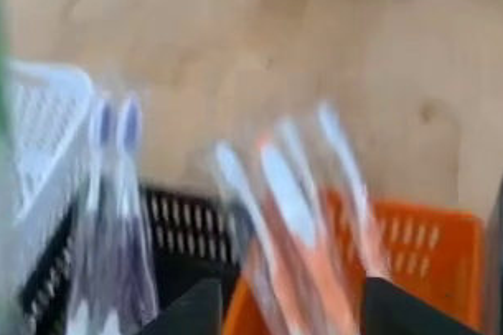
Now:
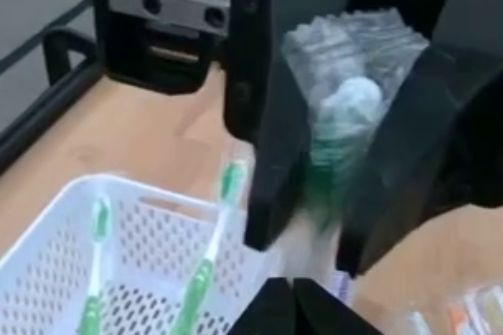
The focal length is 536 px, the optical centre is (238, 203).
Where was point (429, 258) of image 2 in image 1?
[308, 102]
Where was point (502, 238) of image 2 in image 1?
[392, 72]
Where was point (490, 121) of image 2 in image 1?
moved
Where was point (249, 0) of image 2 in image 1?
out of view
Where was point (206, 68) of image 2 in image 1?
moved
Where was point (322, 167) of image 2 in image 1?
moved
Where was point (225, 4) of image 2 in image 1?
out of view
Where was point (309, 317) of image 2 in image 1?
on the gripper
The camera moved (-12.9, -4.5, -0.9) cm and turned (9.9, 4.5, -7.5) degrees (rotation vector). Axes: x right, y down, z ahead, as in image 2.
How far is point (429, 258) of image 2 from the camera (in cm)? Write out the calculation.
Same point in image 1: (308, 102)
Lens distortion: small
Without the rotation = (308, 102) rotated by (-9.9, -4.5, 7.5) degrees = (271, 203)
Disparity in x = 271 - 429 = -158 px
Pixels from centre = 271 - 238 = 33 px
Depth = (focal length · move right - pixels from centre · move ahead) / disparity = (536 · (-12.9) - 33 · (-0.9)) / (-158) = (-6914.4 - (-29.7)) / (-158) = -6884.7 / (-158) = 43.6 cm
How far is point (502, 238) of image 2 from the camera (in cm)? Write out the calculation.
Same point in image 1: (392, 72)
Lens distortion: small
Without the rotation = (392, 72) rotated by (-9.9, -4.5, 7.5) degrees = (353, 186)
Disparity in x = 353 - 502 = -149 px
Pixels from centre = 353 - 238 = 115 px
Depth = (focal length · move right - pixels from centre · move ahead) / disparity = (536 · (-12.9) - 115 · (-0.9)) / (-149) = (-6914.4 - (-103.5)) / (-149) = -6810.9 / (-149) = 45.7 cm
